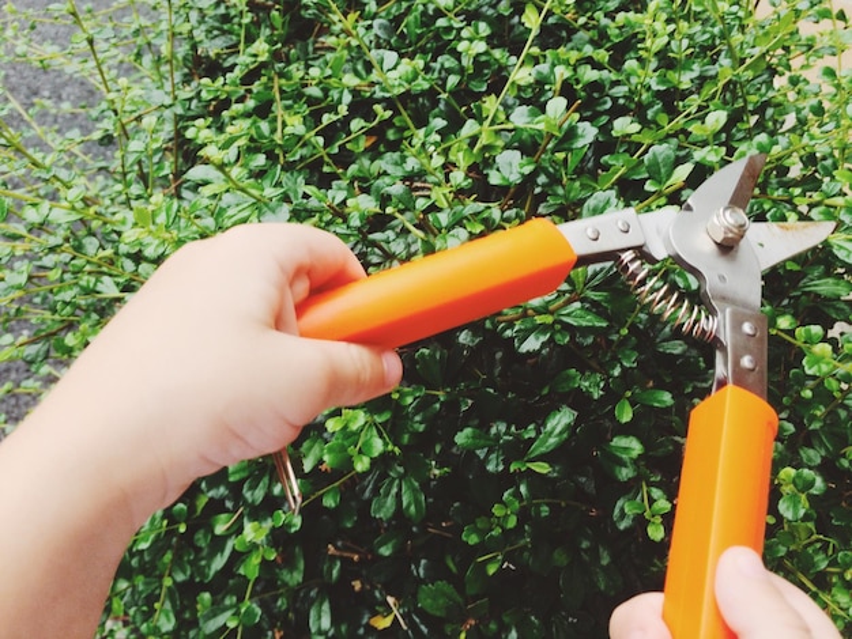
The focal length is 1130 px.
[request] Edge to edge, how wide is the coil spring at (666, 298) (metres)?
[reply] 0.010 m.
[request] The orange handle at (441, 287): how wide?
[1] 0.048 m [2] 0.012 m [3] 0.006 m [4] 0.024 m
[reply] 4
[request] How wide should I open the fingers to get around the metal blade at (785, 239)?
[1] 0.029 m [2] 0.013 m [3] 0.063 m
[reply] 2
